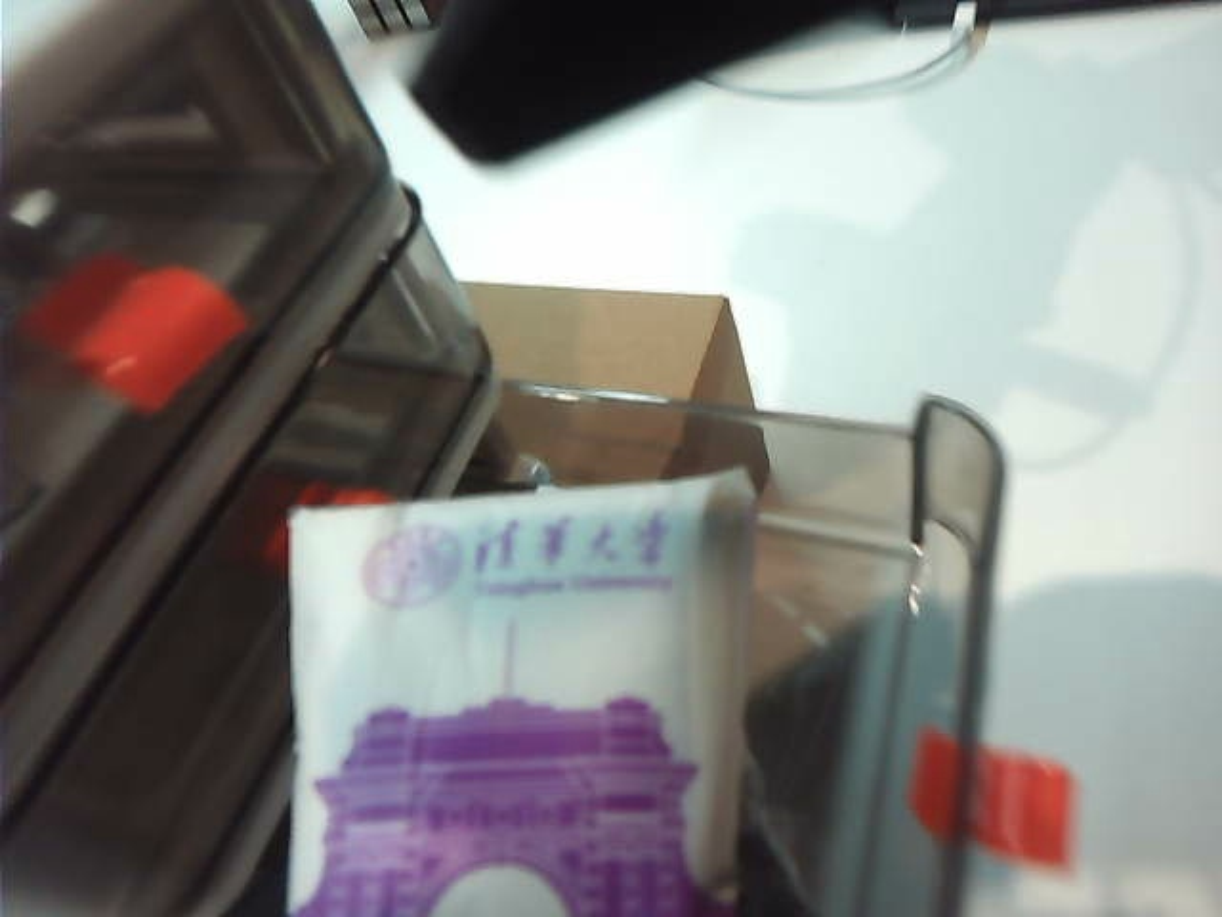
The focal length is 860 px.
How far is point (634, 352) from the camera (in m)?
0.263
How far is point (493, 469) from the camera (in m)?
0.203
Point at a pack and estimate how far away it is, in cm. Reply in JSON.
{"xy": [516, 734], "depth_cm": 8.3}
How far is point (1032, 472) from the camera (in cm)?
30.5
